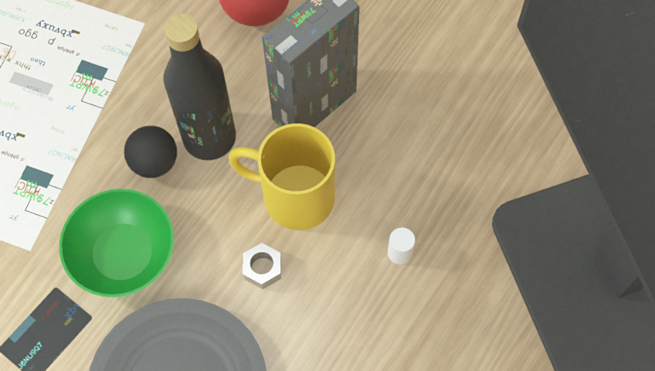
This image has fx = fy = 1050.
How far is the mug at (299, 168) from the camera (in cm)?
107.5
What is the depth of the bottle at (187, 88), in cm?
101.5
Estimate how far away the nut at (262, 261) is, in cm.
109.7
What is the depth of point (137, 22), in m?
1.23
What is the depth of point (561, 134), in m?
1.17
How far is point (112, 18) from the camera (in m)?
1.23
